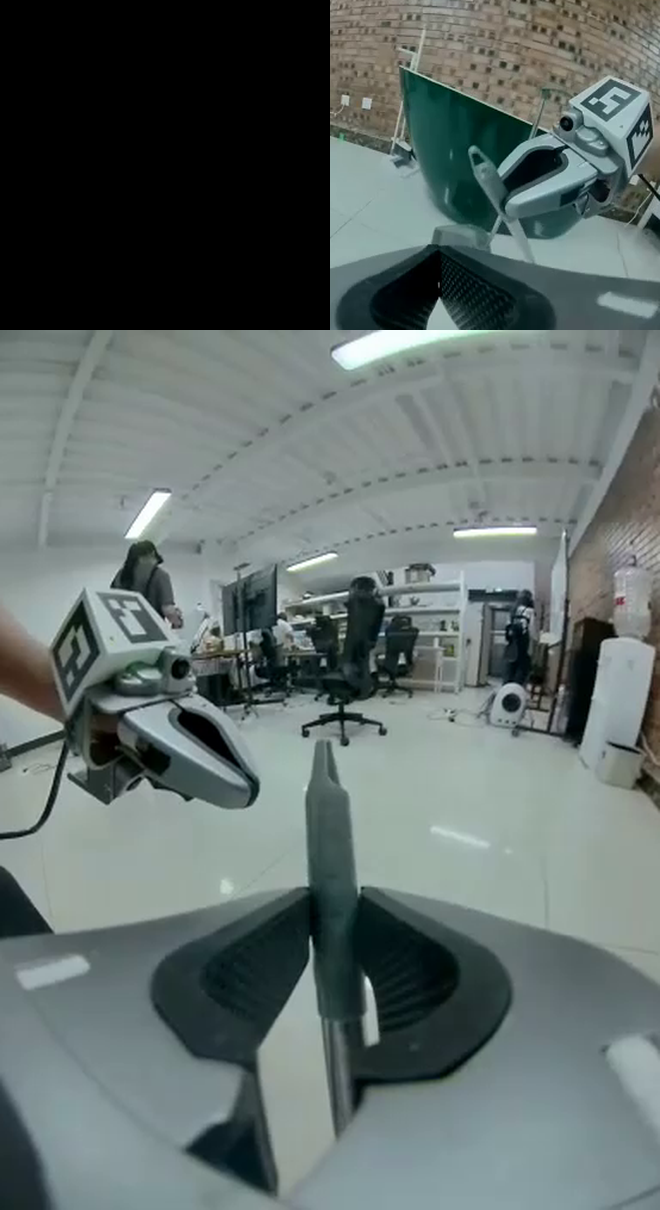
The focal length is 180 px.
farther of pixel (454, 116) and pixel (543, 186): Pixel (454, 116).
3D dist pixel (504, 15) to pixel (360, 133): 146 centimeters.
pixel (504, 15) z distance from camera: 104 centimeters.
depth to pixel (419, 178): 114 centimeters.
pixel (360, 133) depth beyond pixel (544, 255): 36 centimeters.
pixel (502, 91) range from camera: 121 centimeters.
